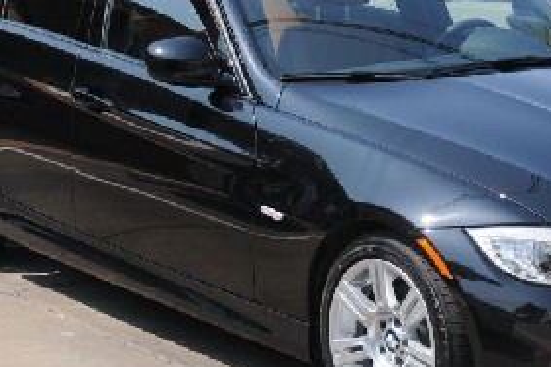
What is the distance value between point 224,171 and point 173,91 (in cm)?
48

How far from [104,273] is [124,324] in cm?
36

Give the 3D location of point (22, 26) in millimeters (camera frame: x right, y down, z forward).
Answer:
(-1083, -672, 7655)

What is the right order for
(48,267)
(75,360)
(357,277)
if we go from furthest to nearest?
(48,267), (75,360), (357,277)

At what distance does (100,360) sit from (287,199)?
1251 mm

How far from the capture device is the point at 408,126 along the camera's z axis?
227 inches

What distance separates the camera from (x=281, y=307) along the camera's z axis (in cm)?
602

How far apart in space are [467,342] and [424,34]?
64.3 inches

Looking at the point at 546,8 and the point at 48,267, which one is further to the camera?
the point at 48,267

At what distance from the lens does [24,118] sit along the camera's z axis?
7441 millimetres

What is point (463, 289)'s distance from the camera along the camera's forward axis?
5.26 m

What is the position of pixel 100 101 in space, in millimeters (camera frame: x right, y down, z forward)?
(-677, -320, 6931)

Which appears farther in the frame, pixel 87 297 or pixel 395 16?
pixel 87 297

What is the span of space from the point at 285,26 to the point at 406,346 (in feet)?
4.82

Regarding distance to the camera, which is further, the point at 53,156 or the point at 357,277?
the point at 53,156

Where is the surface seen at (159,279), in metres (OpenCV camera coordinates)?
(-0.43, 0.36, 6.65)

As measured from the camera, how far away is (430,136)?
223 inches

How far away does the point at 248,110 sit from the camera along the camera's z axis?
6217 mm

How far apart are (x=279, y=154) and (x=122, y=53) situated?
118 centimetres

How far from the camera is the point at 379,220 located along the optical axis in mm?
5536

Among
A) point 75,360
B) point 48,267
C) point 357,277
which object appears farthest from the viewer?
point 48,267

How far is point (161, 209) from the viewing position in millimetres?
6553

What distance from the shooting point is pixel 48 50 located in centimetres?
737
